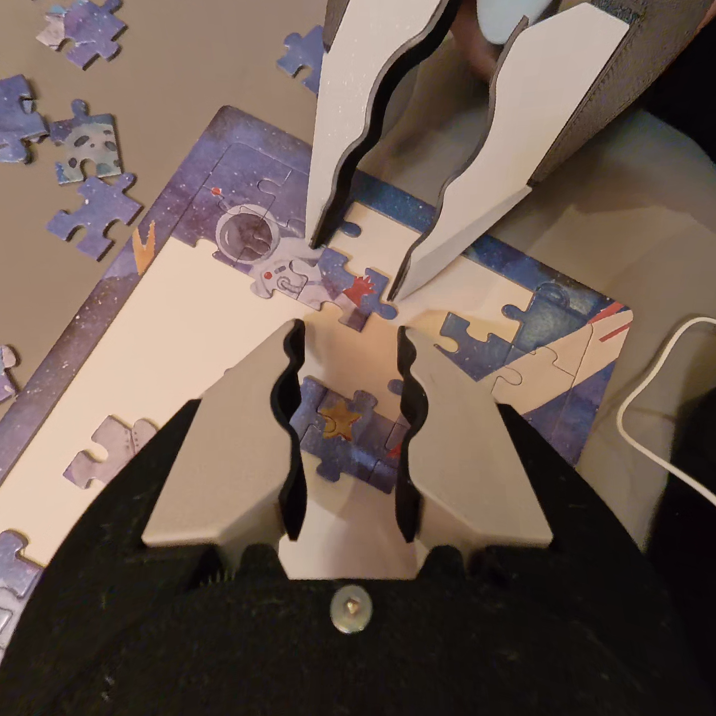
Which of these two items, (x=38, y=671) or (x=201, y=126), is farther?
(x=201, y=126)

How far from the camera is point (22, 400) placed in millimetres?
143

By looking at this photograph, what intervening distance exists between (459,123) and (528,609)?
0.202 m

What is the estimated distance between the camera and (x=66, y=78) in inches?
6.76

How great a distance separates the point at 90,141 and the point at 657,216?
27.1 centimetres

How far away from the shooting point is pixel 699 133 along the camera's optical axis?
0.181 metres

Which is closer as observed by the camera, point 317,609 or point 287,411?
point 317,609

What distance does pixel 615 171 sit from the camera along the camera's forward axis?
181mm

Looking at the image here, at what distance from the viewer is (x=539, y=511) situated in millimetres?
67

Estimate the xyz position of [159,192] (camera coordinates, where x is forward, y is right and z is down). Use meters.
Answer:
(0.164, -0.090, -0.075)

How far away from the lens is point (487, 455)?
0.258 ft

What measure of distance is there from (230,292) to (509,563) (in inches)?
5.61

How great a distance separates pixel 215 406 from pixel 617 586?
0.088 metres

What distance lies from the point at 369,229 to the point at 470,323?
0.063 metres

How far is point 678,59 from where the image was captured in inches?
6.52

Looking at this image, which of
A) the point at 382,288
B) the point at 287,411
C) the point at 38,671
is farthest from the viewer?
the point at 382,288

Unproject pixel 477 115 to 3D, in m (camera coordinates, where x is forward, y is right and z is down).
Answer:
(0.182, 0.059, -0.121)

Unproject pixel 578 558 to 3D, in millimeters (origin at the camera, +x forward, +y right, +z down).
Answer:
(60, 37, 34)

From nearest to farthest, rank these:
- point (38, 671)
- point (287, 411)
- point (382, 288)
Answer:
point (38, 671) < point (287, 411) < point (382, 288)

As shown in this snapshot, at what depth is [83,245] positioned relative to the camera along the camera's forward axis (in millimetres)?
157

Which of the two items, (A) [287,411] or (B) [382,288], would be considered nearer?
(A) [287,411]

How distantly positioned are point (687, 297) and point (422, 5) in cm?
16.9

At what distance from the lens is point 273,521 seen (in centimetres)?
6.8
